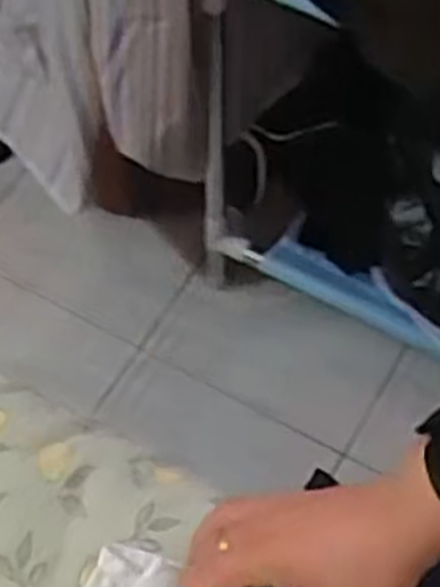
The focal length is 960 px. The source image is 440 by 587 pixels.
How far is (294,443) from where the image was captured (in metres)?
1.165

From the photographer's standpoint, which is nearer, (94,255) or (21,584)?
(21,584)

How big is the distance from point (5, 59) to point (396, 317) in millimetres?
531

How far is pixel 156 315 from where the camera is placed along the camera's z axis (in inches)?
48.50

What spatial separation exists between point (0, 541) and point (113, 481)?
0.252 feet

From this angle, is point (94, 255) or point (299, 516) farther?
point (94, 255)

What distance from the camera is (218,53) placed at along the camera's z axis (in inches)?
37.45

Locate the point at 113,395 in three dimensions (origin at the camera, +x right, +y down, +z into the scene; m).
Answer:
(-0.133, 0.127, 1.194)

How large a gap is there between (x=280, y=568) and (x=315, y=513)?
0.106ft

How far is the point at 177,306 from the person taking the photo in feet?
4.070

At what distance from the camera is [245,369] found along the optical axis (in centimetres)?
119.6

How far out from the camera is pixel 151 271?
1.256m

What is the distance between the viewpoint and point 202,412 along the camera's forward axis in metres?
1.184

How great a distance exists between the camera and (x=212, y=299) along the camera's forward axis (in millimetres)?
1249

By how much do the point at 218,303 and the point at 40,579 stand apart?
0.740m

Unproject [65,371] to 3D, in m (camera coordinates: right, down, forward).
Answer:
(-0.194, 0.098, 1.200)

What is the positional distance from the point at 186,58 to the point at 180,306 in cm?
40.4

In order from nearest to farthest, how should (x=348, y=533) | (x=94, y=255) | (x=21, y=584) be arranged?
1. (x=348, y=533)
2. (x=21, y=584)
3. (x=94, y=255)

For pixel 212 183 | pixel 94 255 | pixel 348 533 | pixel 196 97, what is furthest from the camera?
pixel 94 255

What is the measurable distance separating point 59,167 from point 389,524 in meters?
0.734

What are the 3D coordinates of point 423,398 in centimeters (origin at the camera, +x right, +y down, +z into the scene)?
(24.7, 12.9, 118.1)

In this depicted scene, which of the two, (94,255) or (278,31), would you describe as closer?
(278,31)

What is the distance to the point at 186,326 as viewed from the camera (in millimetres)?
1229
